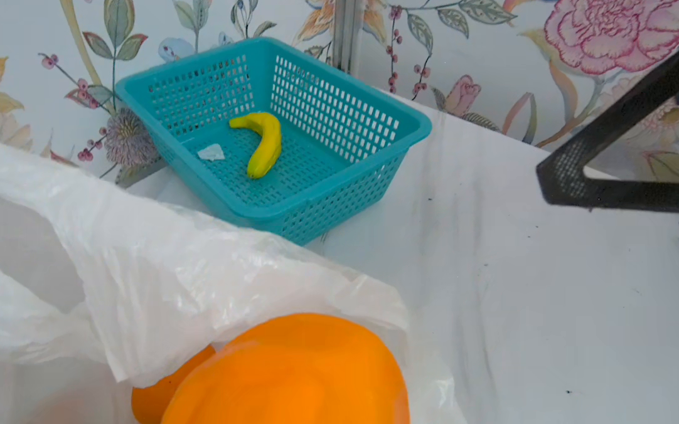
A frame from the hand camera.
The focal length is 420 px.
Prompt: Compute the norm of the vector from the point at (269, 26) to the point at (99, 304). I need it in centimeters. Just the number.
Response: 69.2

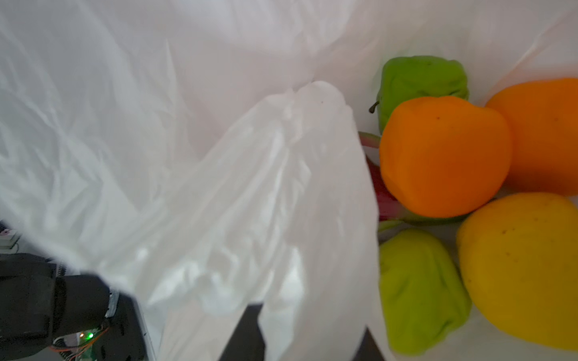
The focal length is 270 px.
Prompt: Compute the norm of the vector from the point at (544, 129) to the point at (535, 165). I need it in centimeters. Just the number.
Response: 2.1

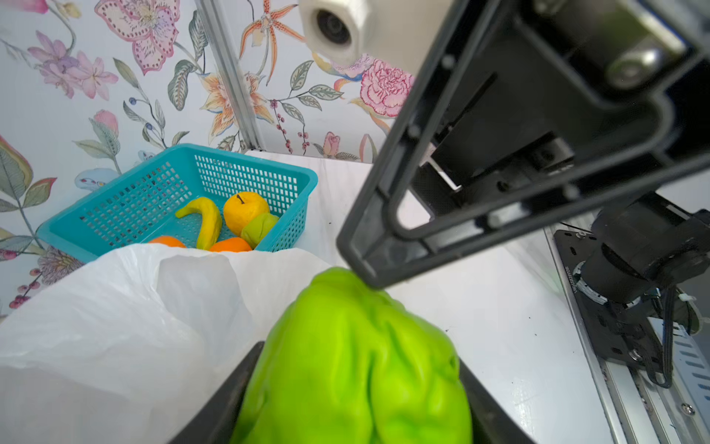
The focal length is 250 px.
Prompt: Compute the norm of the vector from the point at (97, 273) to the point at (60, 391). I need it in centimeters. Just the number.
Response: 5.8

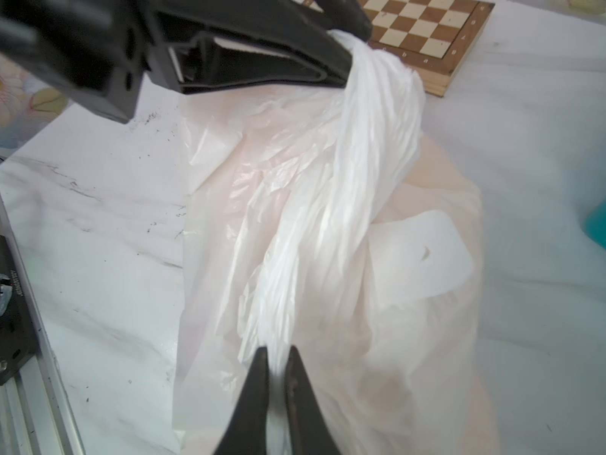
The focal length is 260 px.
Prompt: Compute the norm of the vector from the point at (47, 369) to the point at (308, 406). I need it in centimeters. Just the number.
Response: 36.3

